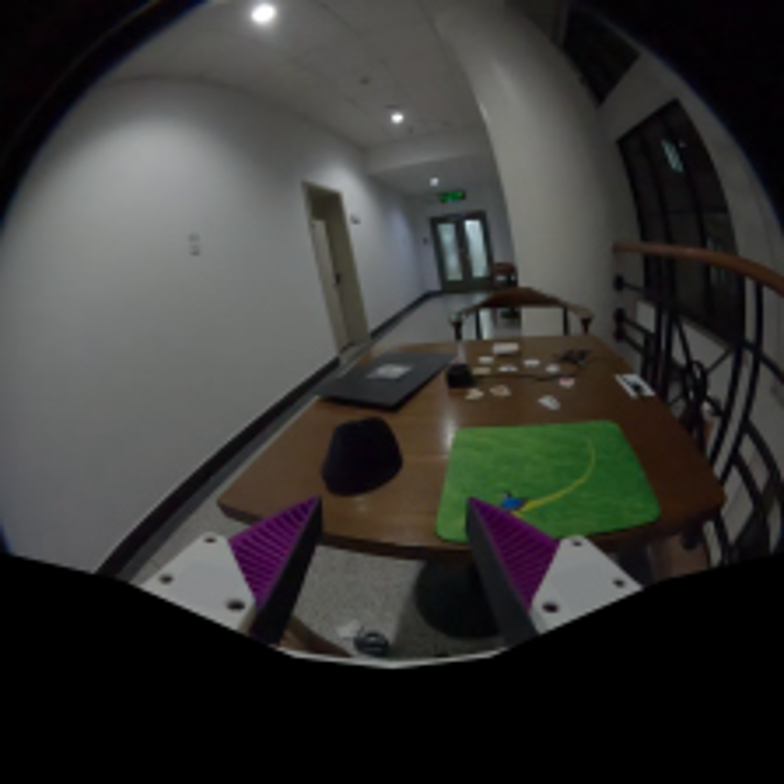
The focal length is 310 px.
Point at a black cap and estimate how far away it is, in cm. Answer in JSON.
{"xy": [358, 453], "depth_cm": 36.7}
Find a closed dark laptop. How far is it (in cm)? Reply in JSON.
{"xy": [386, 372], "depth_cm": 71.0}
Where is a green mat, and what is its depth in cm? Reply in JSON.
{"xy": [561, 474], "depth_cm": 31.5}
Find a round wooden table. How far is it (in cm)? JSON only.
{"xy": [439, 428], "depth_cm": 47.0}
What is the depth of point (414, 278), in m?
6.183
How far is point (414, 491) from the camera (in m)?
0.349
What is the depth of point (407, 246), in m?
5.753
